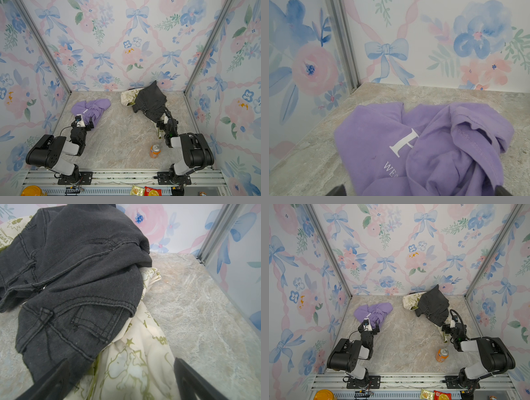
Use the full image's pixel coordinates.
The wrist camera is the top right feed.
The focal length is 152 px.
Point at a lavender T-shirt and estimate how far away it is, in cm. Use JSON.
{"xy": [369, 136], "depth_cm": 25.3}
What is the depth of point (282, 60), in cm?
30.7
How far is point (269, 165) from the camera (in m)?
0.294
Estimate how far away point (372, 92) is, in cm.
44.7
